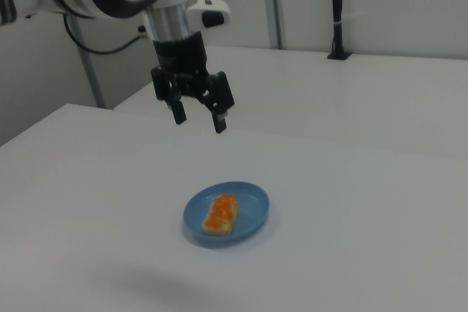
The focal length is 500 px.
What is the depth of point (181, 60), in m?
0.763
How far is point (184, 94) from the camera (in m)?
0.827
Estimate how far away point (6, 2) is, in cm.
63.9
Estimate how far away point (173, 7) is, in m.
0.714
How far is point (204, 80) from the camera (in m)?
0.789
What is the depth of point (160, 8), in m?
0.712
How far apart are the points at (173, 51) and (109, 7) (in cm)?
13.6
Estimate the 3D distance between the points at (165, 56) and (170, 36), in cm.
3.8
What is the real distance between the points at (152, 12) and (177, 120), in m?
0.215
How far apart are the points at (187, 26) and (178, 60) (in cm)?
5.3
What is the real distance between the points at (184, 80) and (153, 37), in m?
0.091
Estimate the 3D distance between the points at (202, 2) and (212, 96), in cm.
14.5
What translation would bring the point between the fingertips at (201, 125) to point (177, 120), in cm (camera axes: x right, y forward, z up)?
-4.4, 1.3, 1.0
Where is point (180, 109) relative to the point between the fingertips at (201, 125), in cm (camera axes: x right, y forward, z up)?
-3.8, 1.3, 3.0
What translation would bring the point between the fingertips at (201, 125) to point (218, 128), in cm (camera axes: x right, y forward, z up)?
3.3, -3.8, -0.7
